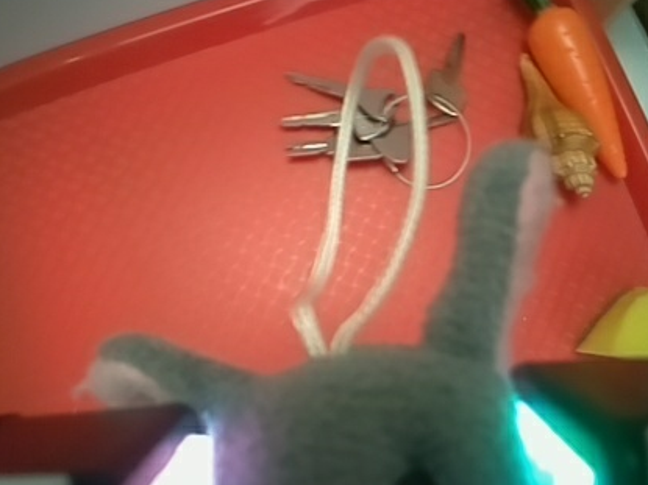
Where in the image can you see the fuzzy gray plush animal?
[383,437]

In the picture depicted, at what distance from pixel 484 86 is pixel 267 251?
0.148 m

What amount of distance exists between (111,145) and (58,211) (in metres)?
0.043

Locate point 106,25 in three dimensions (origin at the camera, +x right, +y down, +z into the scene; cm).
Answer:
(-11.1, -11.1, 26.5)

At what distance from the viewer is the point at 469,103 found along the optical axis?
0.277m

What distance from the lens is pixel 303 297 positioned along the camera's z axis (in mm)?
259

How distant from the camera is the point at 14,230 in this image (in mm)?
268

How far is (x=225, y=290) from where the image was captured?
262 mm

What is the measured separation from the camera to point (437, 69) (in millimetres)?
275

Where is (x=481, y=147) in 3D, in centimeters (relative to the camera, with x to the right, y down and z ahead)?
(8.4, -5.1, 27.3)

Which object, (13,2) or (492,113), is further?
(492,113)

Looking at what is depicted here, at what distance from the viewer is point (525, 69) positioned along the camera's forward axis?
274 mm

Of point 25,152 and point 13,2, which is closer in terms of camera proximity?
point 13,2

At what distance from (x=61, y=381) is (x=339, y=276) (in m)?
0.148

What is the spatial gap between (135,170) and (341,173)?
0.351 ft

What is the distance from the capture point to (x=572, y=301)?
259 millimetres

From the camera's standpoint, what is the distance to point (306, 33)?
0.930ft
